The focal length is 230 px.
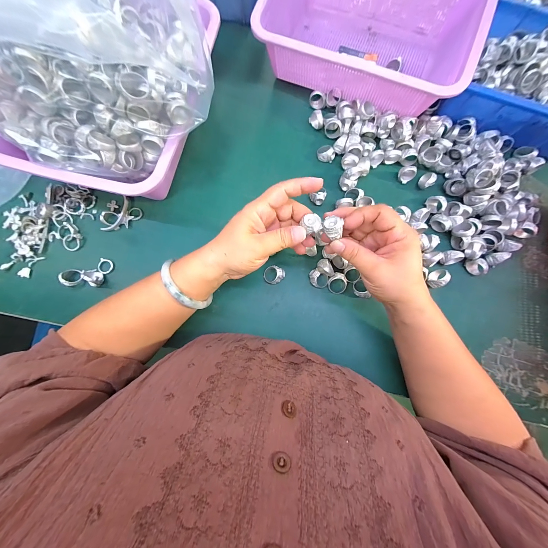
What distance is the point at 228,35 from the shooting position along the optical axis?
398 mm

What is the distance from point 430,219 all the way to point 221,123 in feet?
1.198

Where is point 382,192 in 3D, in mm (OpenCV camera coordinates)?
(171, -128, 361)

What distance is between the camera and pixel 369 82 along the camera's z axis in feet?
1.133

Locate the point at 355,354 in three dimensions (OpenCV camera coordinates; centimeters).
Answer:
(11.3, 11.2, 32.0)

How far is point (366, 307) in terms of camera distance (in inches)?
12.83

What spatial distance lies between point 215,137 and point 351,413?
418 millimetres

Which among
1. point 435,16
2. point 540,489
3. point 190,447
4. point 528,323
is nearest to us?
point 190,447

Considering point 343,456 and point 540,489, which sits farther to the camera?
point 540,489

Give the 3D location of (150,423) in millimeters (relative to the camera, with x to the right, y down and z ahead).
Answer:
(-86, 103, 160)

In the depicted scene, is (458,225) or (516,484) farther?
(458,225)

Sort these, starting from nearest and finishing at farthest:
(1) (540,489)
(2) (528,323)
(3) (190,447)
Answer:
1. (3) (190,447)
2. (1) (540,489)
3. (2) (528,323)

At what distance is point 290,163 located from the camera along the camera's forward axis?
372 millimetres

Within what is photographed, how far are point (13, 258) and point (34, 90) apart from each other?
215 mm

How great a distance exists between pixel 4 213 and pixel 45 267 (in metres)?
0.100

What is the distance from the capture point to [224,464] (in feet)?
0.494

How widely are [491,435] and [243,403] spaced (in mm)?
255

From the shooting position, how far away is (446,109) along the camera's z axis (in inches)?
14.12

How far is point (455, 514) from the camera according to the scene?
149mm

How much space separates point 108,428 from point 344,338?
0.889 feet

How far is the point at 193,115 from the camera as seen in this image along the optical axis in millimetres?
270

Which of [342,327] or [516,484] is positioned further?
[342,327]

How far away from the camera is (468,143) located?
351 mm
